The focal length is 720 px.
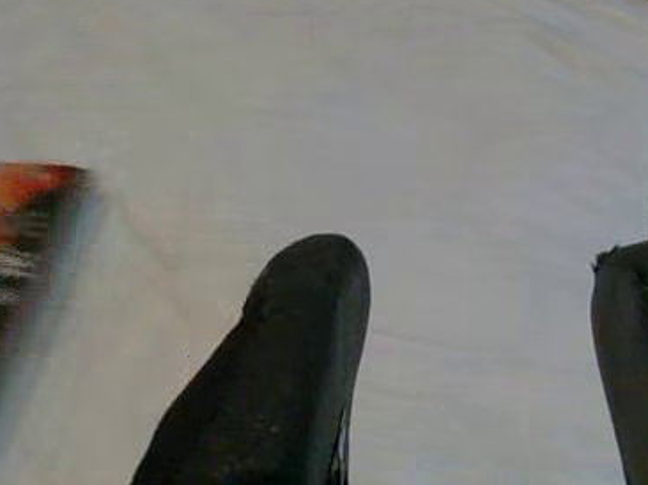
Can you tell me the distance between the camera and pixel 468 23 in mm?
570

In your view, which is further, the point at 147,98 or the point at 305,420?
the point at 147,98

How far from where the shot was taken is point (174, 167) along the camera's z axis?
448 millimetres

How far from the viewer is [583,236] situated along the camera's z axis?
38.8 cm

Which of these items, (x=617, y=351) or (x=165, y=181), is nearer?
(x=617, y=351)

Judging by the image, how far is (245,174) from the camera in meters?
0.440

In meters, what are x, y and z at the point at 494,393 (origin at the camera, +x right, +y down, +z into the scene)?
(0.077, 0.068, 0.321)

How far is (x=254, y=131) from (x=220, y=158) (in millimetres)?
33

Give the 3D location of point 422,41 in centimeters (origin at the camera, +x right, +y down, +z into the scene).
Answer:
(7.6, -15.5, 55.1)

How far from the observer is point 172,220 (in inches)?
16.28

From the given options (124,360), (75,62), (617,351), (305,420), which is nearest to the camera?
(305,420)

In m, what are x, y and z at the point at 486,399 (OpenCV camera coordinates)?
(0.073, 0.070, 0.319)

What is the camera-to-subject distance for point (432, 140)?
0.459 meters

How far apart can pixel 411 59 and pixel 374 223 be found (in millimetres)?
183

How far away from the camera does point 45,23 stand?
582 millimetres

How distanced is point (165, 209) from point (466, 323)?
0.182 m

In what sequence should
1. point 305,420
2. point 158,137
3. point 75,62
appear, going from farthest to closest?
point 75,62
point 158,137
point 305,420

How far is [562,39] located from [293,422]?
54.5 cm

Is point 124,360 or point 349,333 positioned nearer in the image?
point 349,333

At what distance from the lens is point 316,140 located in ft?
1.521

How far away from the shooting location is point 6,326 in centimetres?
34.5

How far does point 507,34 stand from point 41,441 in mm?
427

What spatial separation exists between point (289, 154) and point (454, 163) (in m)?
0.102
